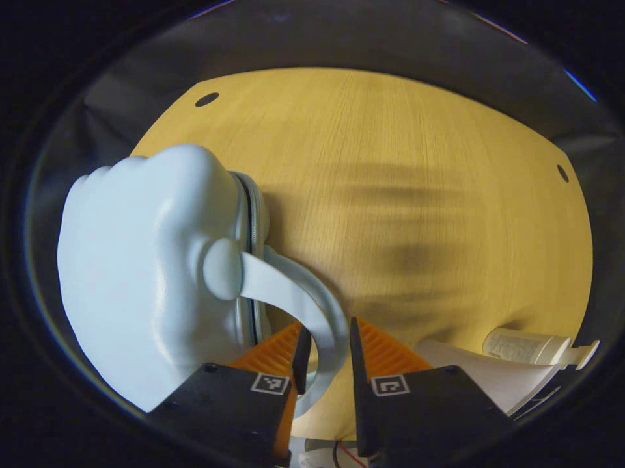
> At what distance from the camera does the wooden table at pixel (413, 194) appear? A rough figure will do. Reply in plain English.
Its depth is about 8 inches.
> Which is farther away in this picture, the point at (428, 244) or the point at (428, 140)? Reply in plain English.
the point at (428, 140)
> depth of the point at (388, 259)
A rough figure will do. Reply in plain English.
Approximately 8 inches.
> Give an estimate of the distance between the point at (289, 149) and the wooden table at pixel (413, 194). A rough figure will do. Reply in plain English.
Approximately 6 inches.
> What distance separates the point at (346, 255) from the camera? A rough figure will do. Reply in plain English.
About 8 inches from the camera.
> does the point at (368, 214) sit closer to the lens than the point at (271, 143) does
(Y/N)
Y
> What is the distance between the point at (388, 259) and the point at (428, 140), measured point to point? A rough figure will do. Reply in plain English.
Best guess: 8 inches.
